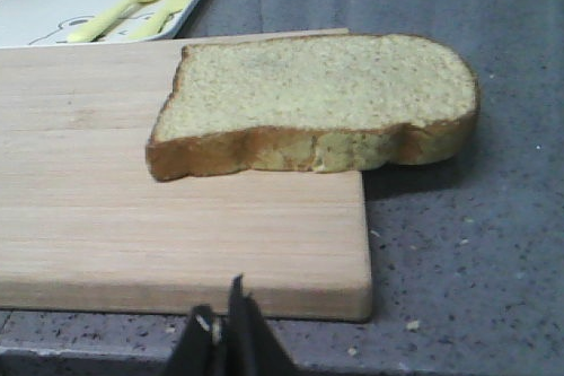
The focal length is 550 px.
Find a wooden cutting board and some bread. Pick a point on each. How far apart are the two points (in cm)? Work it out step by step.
Wooden cutting board: pixel (9, 194), depth ≈ 24.3 cm
Bread: pixel (333, 102), depth ≈ 24.3 cm
Offset in the image plane ≈ 14.7 cm
Depth offset = 24.3 − 24.3 = 0.0 cm
Distance = √(offset in the image plane² + depth offset²) = √(14.7² + 0.0²) = 14.7 cm
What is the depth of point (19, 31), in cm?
49.3
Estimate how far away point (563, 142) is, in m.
0.259
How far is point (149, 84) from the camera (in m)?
0.328
